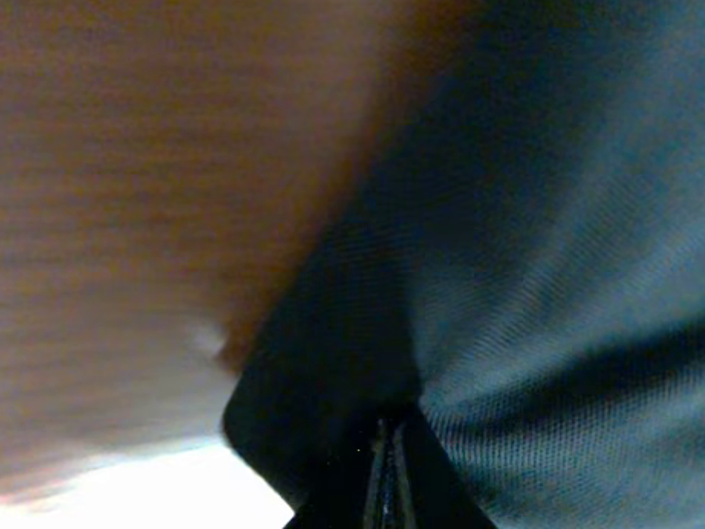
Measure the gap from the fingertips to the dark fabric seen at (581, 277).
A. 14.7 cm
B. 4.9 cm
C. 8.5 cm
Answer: B.
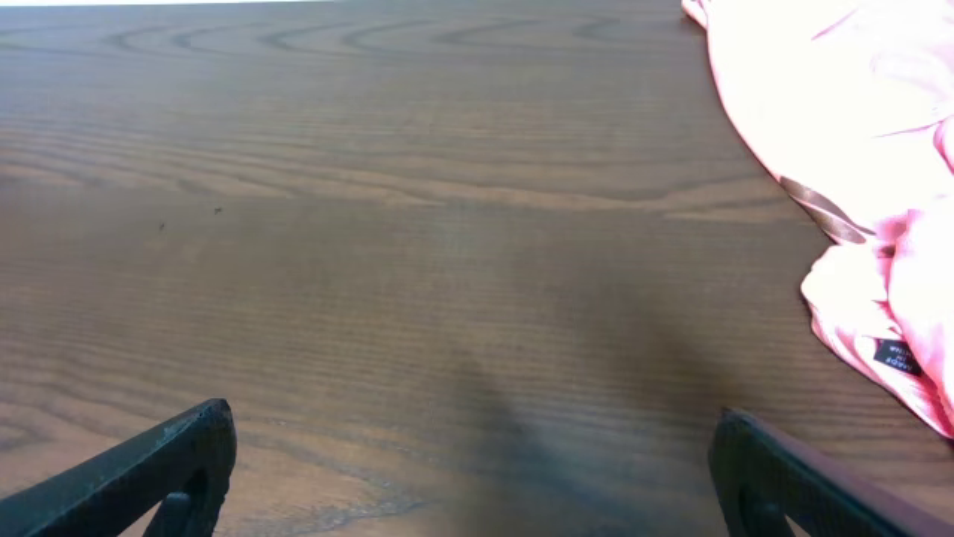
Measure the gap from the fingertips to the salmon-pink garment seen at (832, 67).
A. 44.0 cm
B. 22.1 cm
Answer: A.
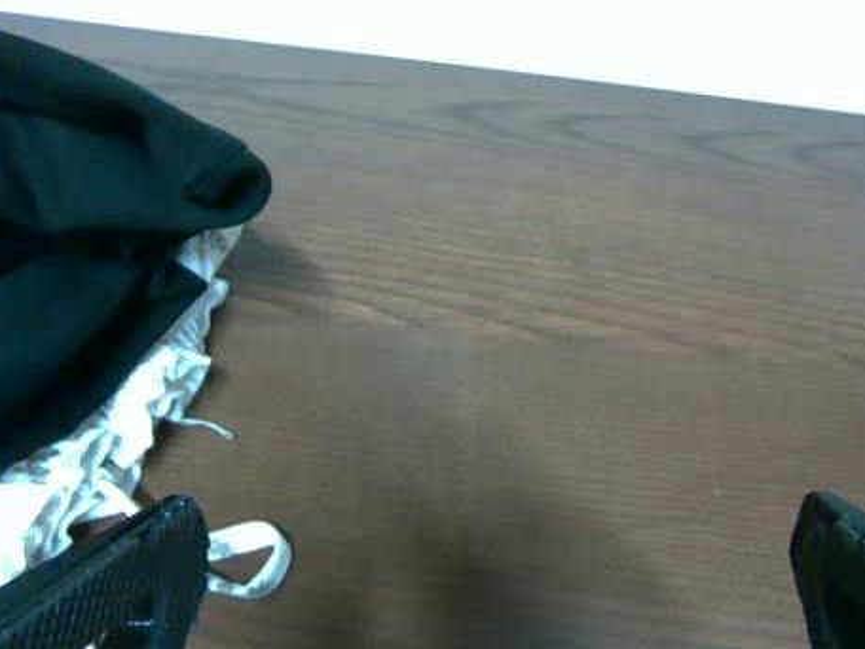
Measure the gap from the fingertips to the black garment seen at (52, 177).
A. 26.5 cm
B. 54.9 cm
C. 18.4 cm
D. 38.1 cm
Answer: C.
